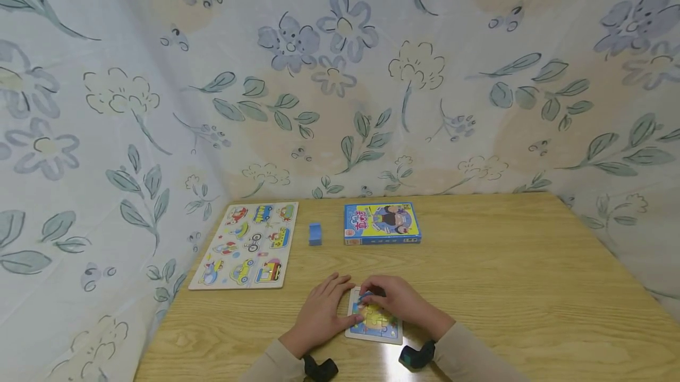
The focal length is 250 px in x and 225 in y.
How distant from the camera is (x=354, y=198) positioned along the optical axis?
788 millimetres

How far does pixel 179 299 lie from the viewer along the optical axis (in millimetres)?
570

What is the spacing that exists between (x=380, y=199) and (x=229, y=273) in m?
0.471

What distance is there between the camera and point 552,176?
0.711m

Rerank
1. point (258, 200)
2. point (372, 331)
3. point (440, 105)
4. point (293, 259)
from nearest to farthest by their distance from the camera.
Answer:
point (372, 331)
point (440, 105)
point (293, 259)
point (258, 200)

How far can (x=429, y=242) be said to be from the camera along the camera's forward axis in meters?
0.623

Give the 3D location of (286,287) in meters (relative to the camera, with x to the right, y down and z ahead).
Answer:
(-0.118, 0.244, 0.567)

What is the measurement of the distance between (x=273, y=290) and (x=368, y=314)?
0.718 feet

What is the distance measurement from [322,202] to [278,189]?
14.2 centimetres

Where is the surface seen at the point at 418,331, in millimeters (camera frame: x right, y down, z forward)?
(148, 287, 458)

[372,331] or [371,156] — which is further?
[371,156]

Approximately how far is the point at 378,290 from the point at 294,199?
0.408 m

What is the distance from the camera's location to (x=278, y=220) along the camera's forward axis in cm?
72.5

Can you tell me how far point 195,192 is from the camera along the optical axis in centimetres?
65.4

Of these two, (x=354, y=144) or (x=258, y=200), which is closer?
(x=354, y=144)

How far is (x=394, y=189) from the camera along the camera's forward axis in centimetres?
74.8

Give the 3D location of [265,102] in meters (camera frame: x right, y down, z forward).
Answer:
(-0.163, -0.221, 0.558)

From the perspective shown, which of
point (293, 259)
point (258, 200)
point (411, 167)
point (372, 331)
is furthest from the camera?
point (258, 200)

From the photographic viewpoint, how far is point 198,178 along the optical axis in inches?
26.11

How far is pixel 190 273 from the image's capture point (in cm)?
61.2

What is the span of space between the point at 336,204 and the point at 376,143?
26.1 centimetres

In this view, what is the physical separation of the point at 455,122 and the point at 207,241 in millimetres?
723
